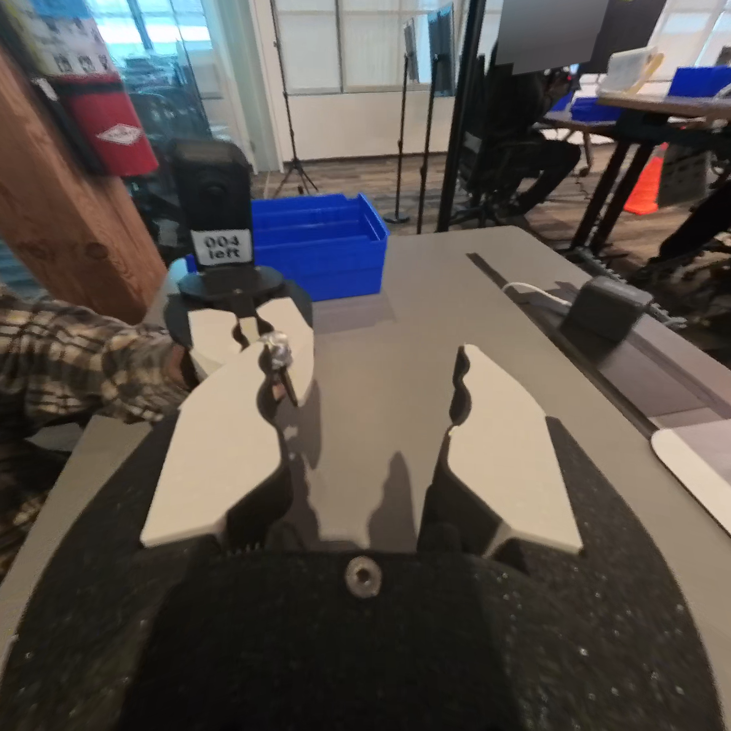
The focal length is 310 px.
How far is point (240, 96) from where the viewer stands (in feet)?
11.85

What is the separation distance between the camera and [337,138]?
4273 millimetres

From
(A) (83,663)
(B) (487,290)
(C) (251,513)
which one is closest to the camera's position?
(A) (83,663)

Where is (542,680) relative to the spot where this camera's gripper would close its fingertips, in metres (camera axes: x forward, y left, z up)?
(-0.104, -0.023, -0.050)

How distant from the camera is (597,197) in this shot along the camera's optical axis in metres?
2.09

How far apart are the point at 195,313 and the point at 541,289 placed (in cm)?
48.9

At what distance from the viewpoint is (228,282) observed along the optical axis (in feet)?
0.73

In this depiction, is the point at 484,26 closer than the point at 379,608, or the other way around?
the point at 379,608

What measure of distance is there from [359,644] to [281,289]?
0.719 ft

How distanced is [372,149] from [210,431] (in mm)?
5393

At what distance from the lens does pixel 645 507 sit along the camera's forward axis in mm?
266

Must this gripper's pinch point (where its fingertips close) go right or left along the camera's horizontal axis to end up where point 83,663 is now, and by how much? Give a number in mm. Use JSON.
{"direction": "left", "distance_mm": 39}

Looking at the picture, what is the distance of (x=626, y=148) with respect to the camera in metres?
1.88

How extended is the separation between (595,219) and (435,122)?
10.957 ft

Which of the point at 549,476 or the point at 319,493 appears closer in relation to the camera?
the point at 549,476

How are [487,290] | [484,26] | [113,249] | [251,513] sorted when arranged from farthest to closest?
[484,26]
[113,249]
[487,290]
[251,513]

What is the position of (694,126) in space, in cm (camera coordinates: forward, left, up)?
(136.9, -146.9, 106.8)

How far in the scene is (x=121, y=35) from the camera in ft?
10.48

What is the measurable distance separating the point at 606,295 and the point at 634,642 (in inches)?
18.54

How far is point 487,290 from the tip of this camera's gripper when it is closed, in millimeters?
448

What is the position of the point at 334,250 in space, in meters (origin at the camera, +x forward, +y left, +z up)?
(0.439, 0.044, 0.165)

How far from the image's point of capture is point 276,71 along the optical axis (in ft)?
11.97

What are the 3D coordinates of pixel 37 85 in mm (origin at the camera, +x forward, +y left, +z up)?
(464, 496, 423)

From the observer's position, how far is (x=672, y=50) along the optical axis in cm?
432.9

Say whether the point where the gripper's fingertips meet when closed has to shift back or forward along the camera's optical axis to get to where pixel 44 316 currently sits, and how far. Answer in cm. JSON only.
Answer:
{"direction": "forward", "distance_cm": 18.1}

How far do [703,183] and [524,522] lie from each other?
9.383ft

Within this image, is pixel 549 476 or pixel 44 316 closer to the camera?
pixel 549 476
